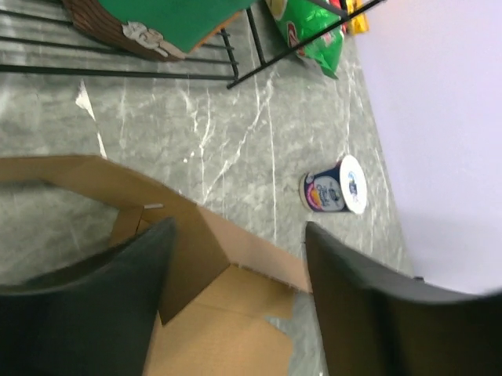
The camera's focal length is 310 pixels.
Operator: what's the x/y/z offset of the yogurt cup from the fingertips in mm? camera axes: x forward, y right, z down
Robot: 202, 106, -19
